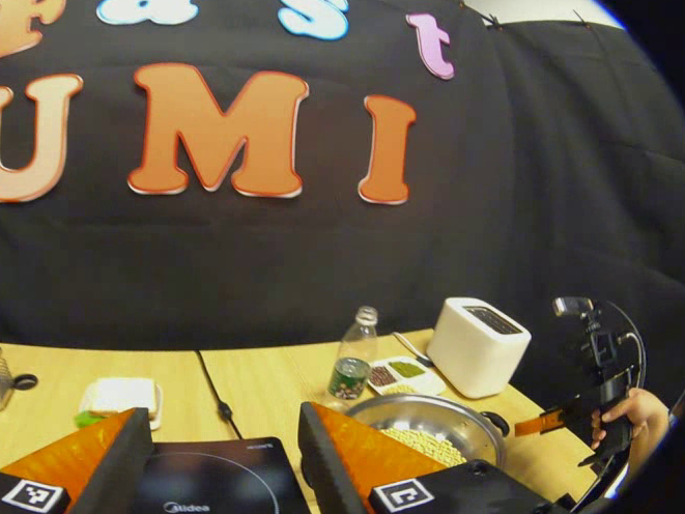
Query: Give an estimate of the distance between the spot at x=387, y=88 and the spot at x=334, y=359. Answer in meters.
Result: I get 0.75 m.
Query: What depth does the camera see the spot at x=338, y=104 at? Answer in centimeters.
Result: That's 67 cm.
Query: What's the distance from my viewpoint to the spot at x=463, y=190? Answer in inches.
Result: Looks like 37 in.
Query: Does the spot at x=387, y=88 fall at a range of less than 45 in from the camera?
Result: yes
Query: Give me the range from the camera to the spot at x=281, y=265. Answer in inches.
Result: Estimated at 29 in.
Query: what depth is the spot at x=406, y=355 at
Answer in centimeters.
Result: The spot at x=406, y=355 sits about 79 cm away.
